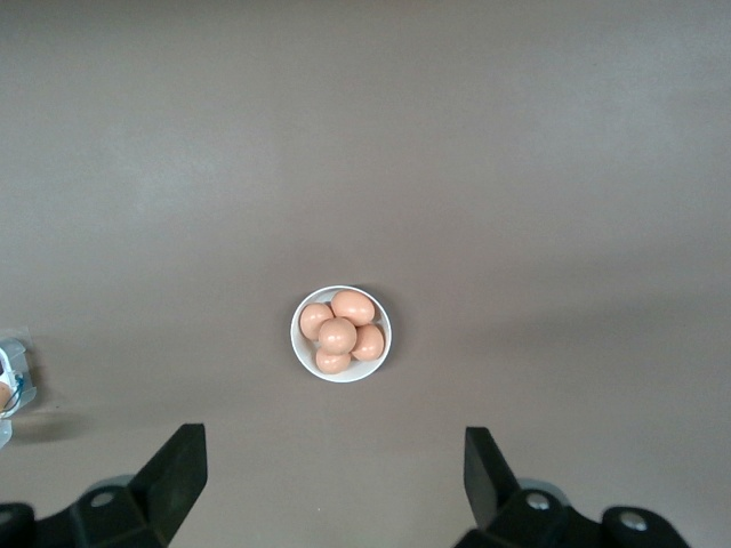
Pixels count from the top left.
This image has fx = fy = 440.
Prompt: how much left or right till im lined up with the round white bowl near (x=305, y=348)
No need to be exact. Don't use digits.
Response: Left by six centimetres

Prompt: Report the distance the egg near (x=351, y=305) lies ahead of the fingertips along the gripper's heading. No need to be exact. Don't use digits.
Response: Thirty-five centimetres

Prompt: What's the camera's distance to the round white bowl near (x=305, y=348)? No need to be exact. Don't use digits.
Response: Fifty-four centimetres

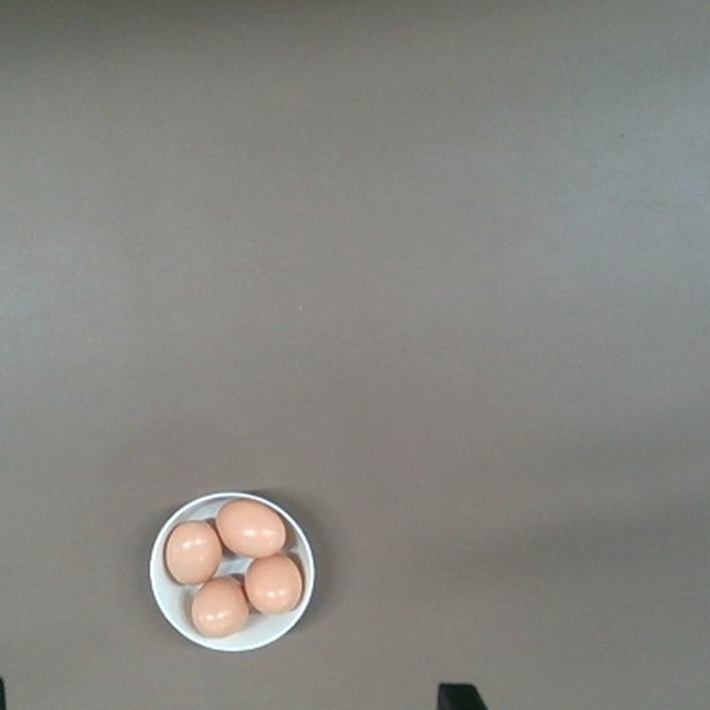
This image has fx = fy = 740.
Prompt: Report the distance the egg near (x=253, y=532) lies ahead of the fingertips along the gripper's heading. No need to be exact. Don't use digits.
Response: Thirty-six centimetres

